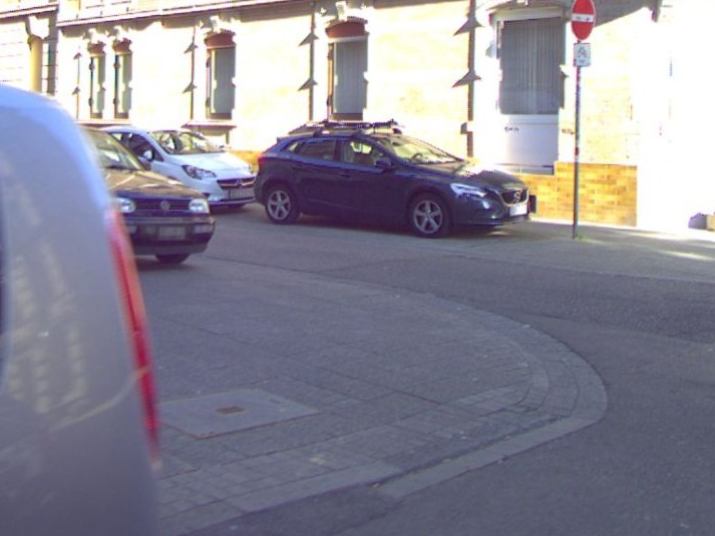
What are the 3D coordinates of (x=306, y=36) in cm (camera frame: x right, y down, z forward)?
(-103, -450, 1996)

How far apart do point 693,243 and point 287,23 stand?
9.69 metres

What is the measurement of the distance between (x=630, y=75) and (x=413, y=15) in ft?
13.7

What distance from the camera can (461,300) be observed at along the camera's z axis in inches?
352

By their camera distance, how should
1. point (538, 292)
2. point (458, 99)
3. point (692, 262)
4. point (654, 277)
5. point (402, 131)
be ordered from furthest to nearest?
point (458, 99) → point (402, 131) → point (692, 262) → point (654, 277) → point (538, 292)

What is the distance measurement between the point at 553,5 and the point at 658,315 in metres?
9.37

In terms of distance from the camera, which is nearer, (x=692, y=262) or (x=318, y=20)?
(x=692, y=262)

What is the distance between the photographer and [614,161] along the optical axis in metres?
16.7

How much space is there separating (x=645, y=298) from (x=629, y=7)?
788 cm

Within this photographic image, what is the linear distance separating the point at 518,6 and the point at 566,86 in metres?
1.66

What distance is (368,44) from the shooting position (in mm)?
19061

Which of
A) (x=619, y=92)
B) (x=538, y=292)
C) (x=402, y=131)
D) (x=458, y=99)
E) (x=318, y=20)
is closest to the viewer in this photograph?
(x=538, y=292)

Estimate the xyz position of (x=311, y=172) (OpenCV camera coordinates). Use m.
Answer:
(-0.72, -1.39, 15.25)

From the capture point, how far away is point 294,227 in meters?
14.8

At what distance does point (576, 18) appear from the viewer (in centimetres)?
1364

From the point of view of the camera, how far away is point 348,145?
598 inches

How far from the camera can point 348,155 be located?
49.6ft

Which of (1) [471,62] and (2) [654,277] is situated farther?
(1) [471,62]

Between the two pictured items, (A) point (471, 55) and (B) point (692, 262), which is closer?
(B) point (692, 262)

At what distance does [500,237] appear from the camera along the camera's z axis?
13786 mm

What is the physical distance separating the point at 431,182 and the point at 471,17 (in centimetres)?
470

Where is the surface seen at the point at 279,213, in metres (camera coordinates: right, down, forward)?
(-1.24, -0.82, 15.73)

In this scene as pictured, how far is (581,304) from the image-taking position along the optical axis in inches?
352
